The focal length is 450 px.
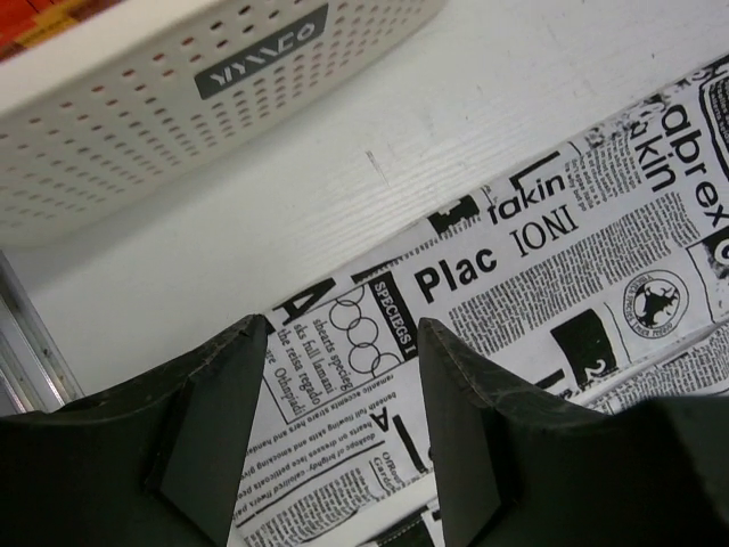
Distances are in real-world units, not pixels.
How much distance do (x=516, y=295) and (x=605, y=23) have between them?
0.639 feet

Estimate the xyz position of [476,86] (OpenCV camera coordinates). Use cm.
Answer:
(7.8, -12.4, 28.7)

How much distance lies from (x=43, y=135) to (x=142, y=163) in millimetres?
64

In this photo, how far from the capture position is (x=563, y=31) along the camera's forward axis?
11.61 inches

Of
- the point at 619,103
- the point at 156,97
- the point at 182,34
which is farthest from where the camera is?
the point at 619,103

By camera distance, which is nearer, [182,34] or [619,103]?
[182,34]

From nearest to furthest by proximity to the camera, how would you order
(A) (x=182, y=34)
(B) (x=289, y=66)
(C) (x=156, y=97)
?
(A) (x=182, y=34), (C) (x=156, y=97), (B) (x=289, y=66)

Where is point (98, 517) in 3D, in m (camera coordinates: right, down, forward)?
(-0.036, 0.034, 0.062)

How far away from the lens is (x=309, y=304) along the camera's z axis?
0.893 feet

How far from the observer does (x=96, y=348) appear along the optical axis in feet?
0.840

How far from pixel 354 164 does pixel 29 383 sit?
231 millimetres

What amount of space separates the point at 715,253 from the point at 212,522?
1.187ft

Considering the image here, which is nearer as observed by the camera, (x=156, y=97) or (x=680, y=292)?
(x=156, y=97)

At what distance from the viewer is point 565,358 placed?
295 millimetres

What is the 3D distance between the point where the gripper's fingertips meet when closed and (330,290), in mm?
125

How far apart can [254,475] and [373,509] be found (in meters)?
0.077

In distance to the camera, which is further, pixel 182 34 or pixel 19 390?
pixel 19 390

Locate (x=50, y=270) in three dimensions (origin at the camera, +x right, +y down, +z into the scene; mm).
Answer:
(-174, -4, 253)

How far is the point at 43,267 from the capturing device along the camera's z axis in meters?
0.252

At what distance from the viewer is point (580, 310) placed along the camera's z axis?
29.6 cm

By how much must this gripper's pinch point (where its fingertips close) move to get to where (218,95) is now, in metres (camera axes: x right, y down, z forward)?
(-0.050, -0.091, 0.030)

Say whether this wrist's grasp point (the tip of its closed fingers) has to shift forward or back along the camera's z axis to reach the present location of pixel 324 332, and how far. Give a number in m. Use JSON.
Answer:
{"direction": "forward", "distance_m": 0.124}

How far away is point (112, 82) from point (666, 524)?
0.159m

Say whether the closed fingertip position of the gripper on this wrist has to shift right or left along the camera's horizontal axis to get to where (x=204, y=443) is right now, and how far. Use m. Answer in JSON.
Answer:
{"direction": "left", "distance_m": 0.027}

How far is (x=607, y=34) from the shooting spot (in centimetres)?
29.9

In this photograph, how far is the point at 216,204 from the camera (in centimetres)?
26.5

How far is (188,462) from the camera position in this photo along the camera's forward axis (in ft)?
0.281
